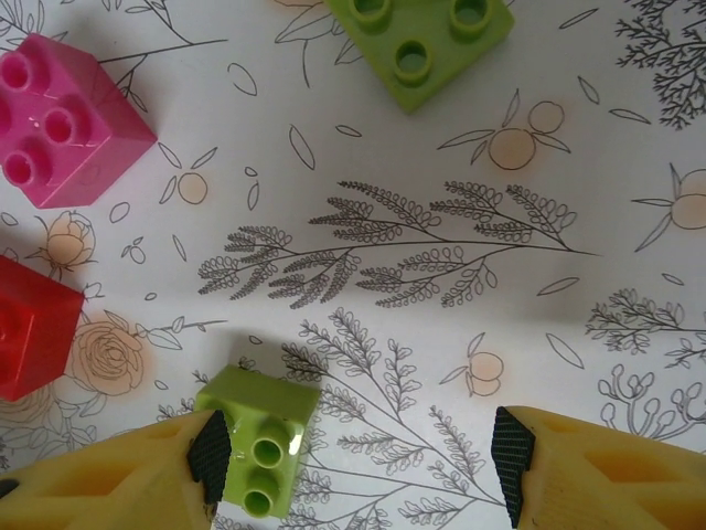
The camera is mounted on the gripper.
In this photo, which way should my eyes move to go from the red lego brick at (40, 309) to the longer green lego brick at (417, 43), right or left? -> right
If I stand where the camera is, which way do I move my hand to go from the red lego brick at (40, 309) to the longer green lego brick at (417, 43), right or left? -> right
